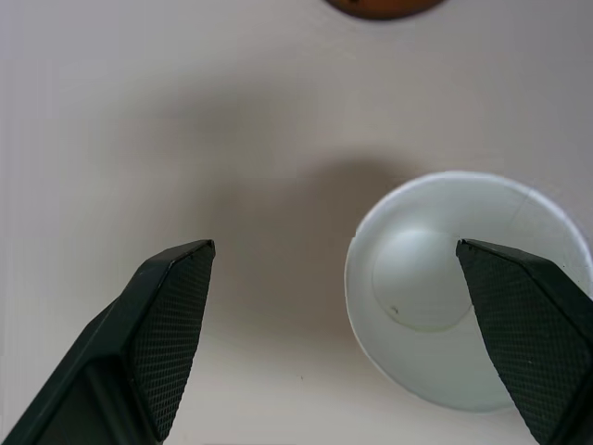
Is point [172, 384] more than 10 centimeters from where the picture was taken?
Answer:
No.
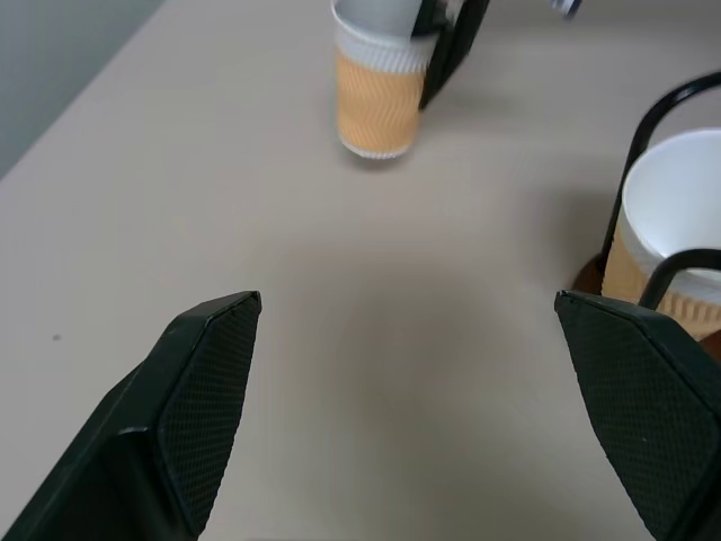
Is point [207, 329] more than 5 centimeters from where the picture was taken?
Answer:
Yes.
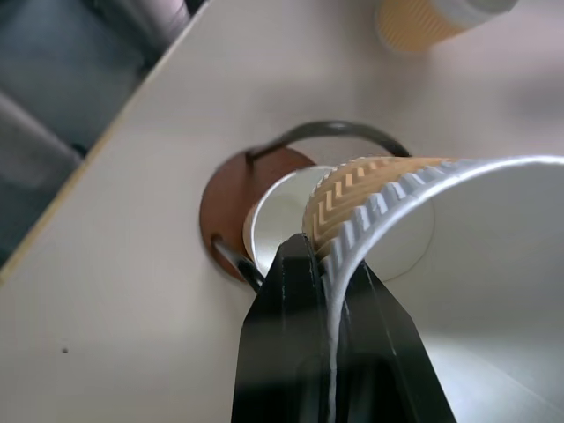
Is point [178, 280] more than 50 centimeters from where the picture was taken?
Answer:
No.
